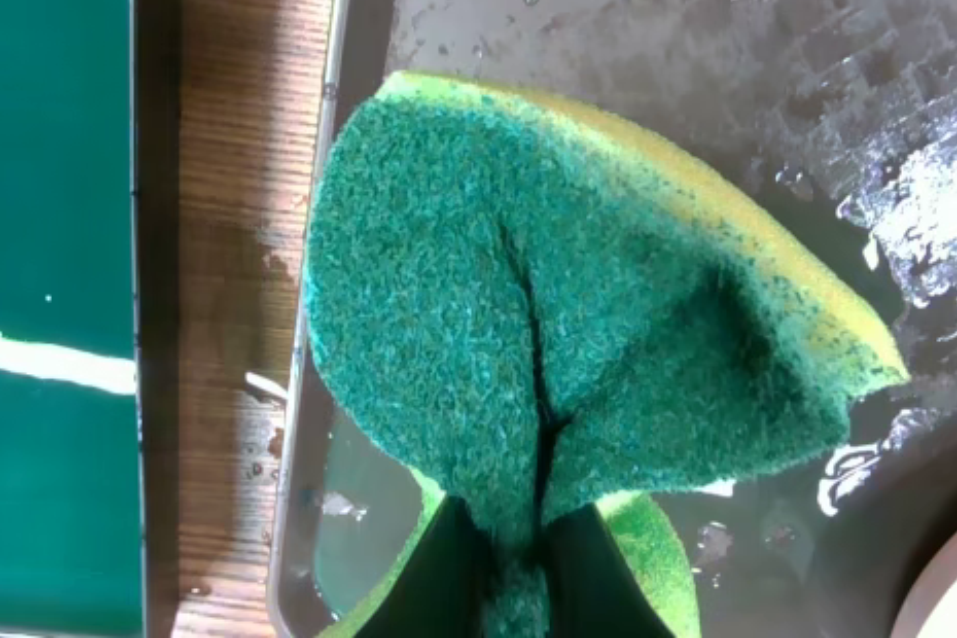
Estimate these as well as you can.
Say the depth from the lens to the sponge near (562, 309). About 81 mm.
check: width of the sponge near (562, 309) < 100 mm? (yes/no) Yes.
